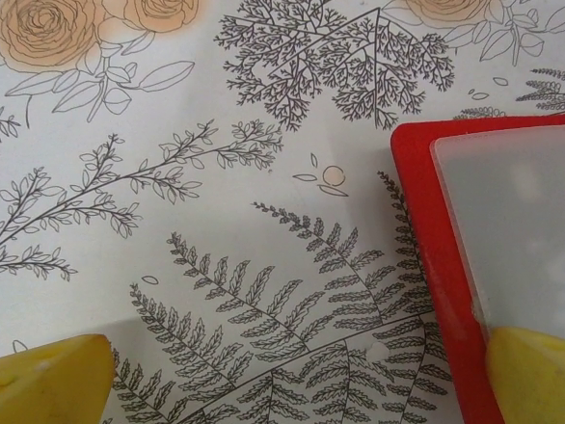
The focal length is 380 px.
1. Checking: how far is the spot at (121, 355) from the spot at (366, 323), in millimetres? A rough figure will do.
~77 mm.
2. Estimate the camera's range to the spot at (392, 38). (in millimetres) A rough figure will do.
~137 mm.
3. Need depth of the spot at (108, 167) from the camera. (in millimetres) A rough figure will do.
~126 mm.
